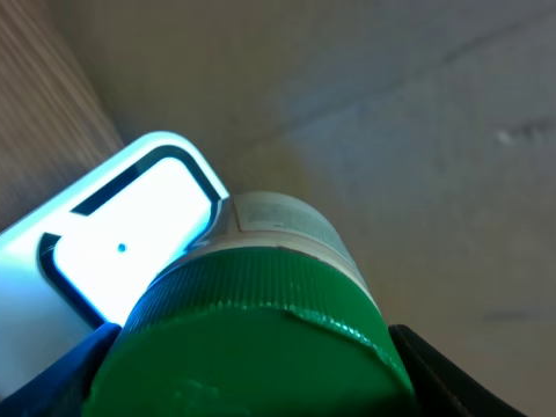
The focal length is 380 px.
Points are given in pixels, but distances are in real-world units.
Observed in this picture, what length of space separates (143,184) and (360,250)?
0.431 feet

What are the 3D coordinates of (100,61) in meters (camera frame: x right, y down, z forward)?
(-0.122, -0.100, 0.249)

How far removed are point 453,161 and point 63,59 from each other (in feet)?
0.802

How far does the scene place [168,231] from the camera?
166mm

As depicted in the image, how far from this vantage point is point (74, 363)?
6.9 centimetres

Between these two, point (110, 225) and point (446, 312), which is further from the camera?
point (446, 312)

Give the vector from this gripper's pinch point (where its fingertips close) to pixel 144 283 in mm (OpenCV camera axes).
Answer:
(-52, -3, 62)

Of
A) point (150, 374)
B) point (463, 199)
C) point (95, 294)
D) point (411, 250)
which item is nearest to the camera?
point (150, 374)

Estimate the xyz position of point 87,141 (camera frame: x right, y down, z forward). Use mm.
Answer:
(-123, -43, 236)

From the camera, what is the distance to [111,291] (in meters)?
0.148

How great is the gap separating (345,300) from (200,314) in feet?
0.091

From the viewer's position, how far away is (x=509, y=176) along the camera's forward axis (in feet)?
0.596

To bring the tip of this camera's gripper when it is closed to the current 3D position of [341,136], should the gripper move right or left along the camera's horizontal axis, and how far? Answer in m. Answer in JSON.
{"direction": "right", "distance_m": 0.039}

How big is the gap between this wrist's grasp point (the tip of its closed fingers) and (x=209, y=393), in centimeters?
3.1

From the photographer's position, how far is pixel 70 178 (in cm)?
21.9

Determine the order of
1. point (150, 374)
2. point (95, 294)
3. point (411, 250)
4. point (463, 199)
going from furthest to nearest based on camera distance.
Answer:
point (411, 250)
point (463, 199)
point (95, 294)
point (150, 374)

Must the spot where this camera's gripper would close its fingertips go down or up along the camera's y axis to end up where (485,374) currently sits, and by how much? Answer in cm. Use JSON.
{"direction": "down", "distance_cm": 6.4}

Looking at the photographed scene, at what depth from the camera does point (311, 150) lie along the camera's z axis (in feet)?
0.707

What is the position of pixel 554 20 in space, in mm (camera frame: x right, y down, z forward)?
(110, -75, 154)

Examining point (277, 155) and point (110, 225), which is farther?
point (277, 155)

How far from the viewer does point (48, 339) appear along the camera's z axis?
0.441 ft

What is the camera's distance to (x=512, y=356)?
216 millimetres

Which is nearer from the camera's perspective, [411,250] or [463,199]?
[463,199]

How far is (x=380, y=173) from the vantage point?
20.5 centimetres

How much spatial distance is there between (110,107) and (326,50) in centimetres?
15.6

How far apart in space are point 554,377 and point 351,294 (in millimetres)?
204

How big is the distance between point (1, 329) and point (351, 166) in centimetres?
17.6
